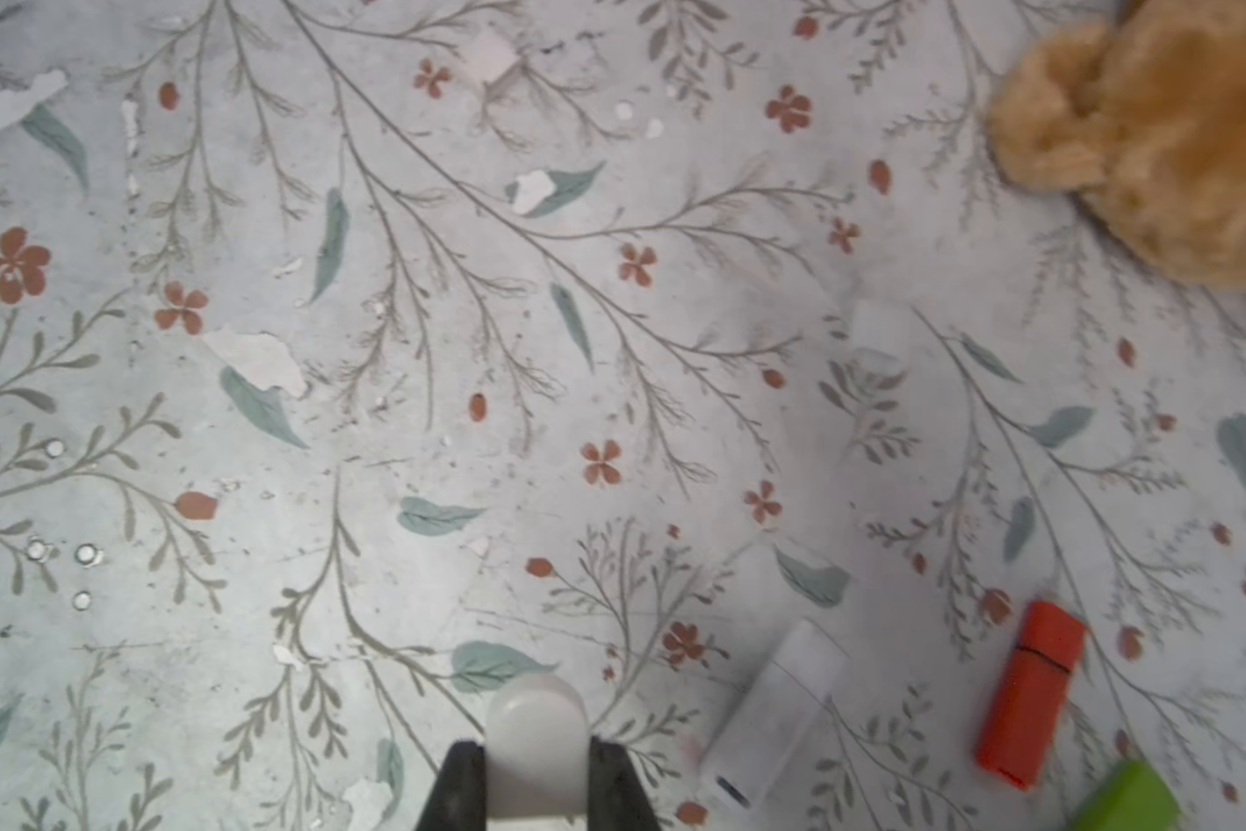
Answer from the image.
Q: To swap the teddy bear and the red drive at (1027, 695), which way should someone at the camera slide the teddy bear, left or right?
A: left
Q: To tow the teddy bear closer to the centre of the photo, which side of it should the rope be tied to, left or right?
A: left
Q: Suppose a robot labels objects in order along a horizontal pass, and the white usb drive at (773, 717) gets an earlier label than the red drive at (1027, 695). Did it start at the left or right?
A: left
